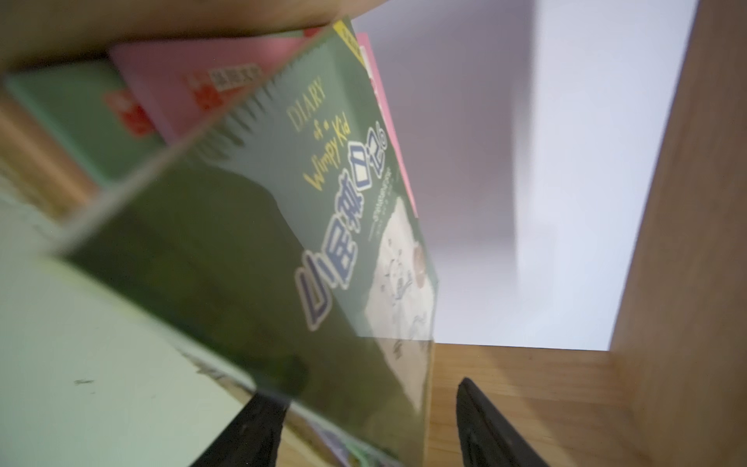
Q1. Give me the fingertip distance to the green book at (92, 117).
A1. 110 millimeters

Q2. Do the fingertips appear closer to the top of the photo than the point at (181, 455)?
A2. yes

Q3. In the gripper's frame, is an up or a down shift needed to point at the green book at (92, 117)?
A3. up

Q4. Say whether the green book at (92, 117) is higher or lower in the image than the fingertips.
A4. higher

